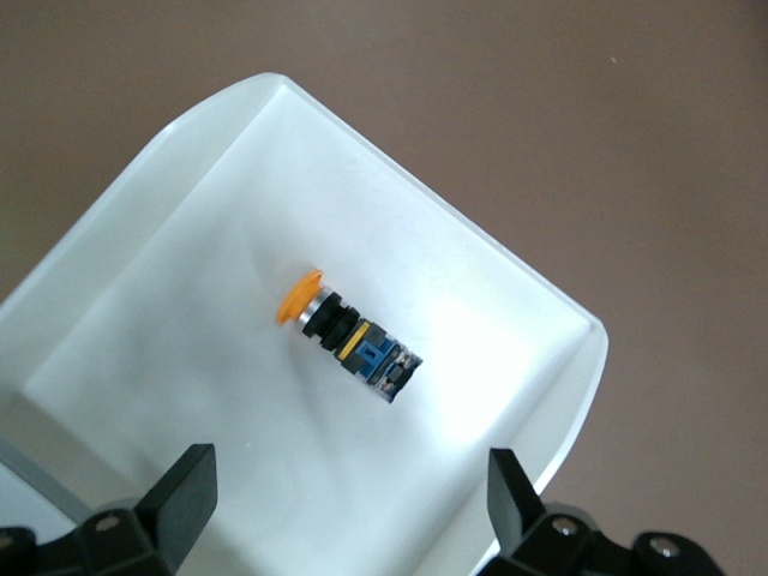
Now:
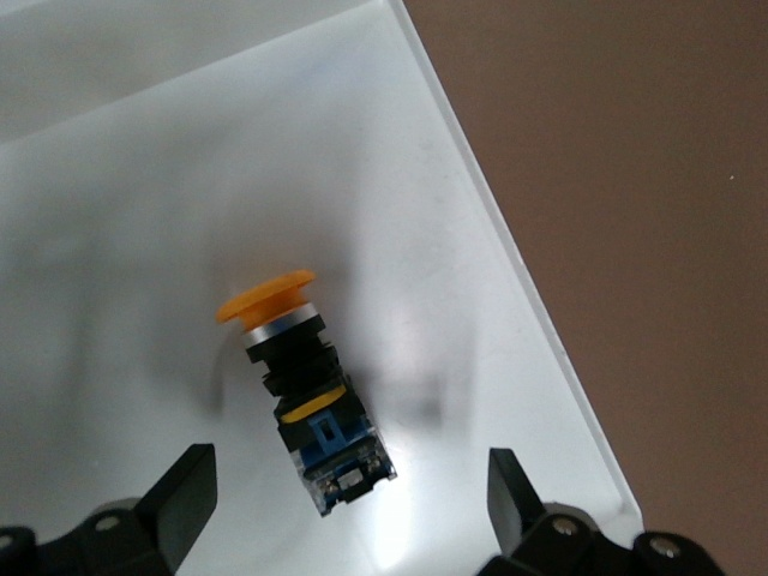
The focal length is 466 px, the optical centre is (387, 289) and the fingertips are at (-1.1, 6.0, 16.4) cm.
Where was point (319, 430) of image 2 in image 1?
[364, 354]
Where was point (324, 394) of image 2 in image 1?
[357, 331]
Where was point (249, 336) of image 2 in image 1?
[299, 322]
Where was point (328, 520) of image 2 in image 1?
[395, 404]
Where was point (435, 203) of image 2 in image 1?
[375, 193]
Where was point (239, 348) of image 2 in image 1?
[298, 333]
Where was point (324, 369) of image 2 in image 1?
[351, 320]
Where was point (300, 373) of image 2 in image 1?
[338, 329]
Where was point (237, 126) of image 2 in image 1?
[234, 206]
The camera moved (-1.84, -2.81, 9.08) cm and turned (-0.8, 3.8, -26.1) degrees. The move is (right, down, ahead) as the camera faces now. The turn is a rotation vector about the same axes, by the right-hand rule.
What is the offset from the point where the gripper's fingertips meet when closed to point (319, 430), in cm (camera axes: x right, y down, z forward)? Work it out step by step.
Match in image 1: (364, 354)
Lens distortion: small
Without the rotation = (364, 354) rotated by (0.8, -3.8, 26.1) degrees = (309, 324)
Shift in y = 324 - 430 = -106 px
Pixels from centre = 324 - 289 = 35 px
Depth = (focal length * move down - pixels from centre * move ahead) / shift = (466 * (-2.81) - 35 * 9.08) / (-106) = (-1309.46 - 317.8) / (-106) = -1627.26 / (-106) = 15.4 cm
Right of the camera = (x - centre x) * depth / focal length = (319 - 387) * 15.4 / 466 = -2.2 cm
Down from the camera = (y - centre y) * depth / focal length = (430 - 289) * 15.4 / 466 = 4.7 cm
From the fingertips = (right, down, depth) - fingertips = (-2.2, 4.7, 15.4) - (-1.1, 6.0, 16.4) = (-1.1, -1.3, -1.0) cm
Is that point where the fingertips would close? maybe
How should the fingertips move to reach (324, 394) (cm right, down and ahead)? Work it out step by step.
Match in image 1: (357, 331)
Lens distortion: small
Without the rotation = (357, 331) rotated by (0.8, -3.8, 26.1) degrees = (313, 300)
Shift in y = 300 - 394 = -94 px
Pixels from centre = 300 - 289 = 11 px
Depth = (focal length * move down - pixels from centre * move ahead) / shift = (466 * (-2.81) - 11 * 9.08) / (-94) = (-1309.46 - 99.88) / (-94) = -1409.34 / (-94) = 15.0 cm
Right of the camera = (x - centre x) * depth / focal length = (324 - 387) * 15.0 / 466 = -2.0 cm
Down from the camera = (y - centre y) * depth / focal length = (394 - 289) * 15.0 / 466 = 3.4 cm
From the fingertips = (right, down, depth) - fingertips = (-2.0, 3.4, 15.0) - (-1.1, 6.0, 16.4) = (-0.9, -2.6, -1.4) cm
Is that point where the fingertips would close? no
